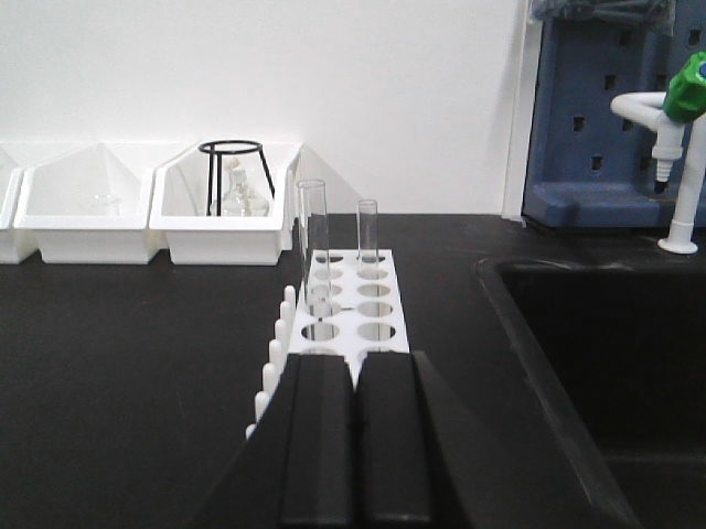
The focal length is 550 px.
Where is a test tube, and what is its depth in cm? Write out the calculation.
Pixel: (312, 190)
Edge pixels: (311, 179), (317, 316)
Size in pixels = √((317 - 311)² + (316 - 179)²) = 137 px
Physical size ≈ 8.6 cm
Depth = focal length × physical size / size in pixels = 550 × 8.6 / 137 = 34.5 cm
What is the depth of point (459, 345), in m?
0.494
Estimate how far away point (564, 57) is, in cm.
74.3
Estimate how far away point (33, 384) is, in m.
0.440
